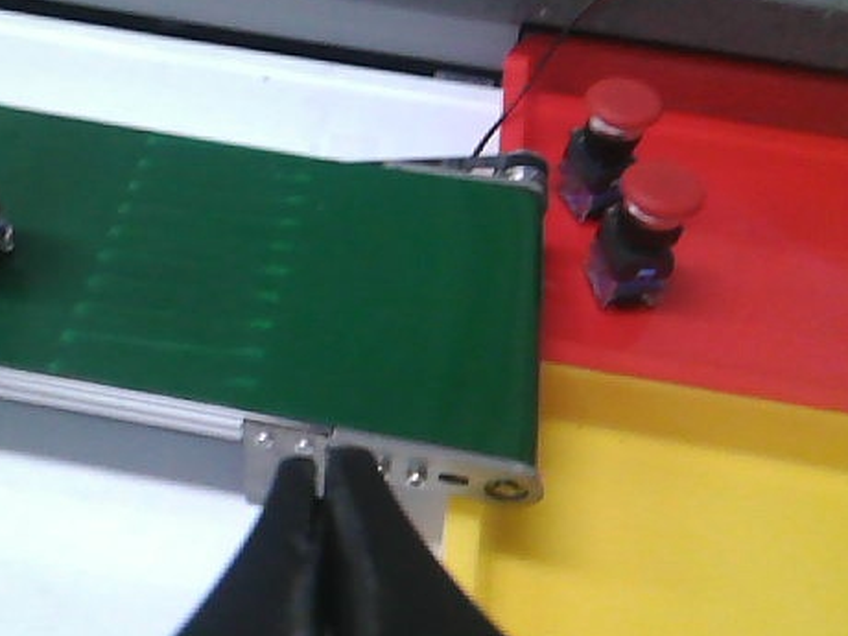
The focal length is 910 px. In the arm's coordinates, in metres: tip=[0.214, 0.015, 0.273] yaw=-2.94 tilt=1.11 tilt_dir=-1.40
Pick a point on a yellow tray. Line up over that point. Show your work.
Yellow tray: pixel (706, 574)
Spot straight below the gripper: below the image
Offset right in the image: about 0.170 m
Offset up in the image: about 0.113 m
Image right, in the arm's axes = (cos(yaw), sin(yaw)) = (cos(-2.94), sin(-2.94)) = (-0.980, -0.200)
Image up, in the arm's axes = (-sin(yaw), cos(yaw)) = (0.200, -0.980)
Move = offset right * image right + offset up * image up = 0.170 * (-0.980, -0.200) + 0.113 * (0.200, -0.980) = (-0.144, -0.145) m
New position = tip + move = (0.214, 0.015) + (-0.144, -0.145) = (0.070, -0.130) m
Distance to move = sqrt((-0.144)^2 + (-0.145)^2) = 0.204 m
Lined up to begin with (within 0.02 m)? 0.204 >= 0.02, so no
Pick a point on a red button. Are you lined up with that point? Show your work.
Red button: pixel (625, 104)
Spot straight below the gripper: below the image
Offset right in the image: about 0.162 m
Offset up in the image: about 0.321 m
Image right, in the arm's axes = (cos(yaw), sin(yaw)) = (cos(-2.94), sin(-2.94)) = (-0.980, -0.200)
Image up, in the arm's axes = (-sin(yaw), cos(yaw)) = (0.200, -0.980)
Move = offset right * image right + offset up * image up = 0.162 * (-0.980, -0.200) + 0.321 * (0.200, -0.980) = (-0.095, -0.347) m
New position = tip + move = (0.214, 0.015) + (-0.095, -0.347) = (0.119, -0.332) m
Distance to move = sqrt((-0.095)^2 + (-0.347)^2) = 0.360 m
Lined up (within 0.02 m)? 0.360 >= 0.02, so no
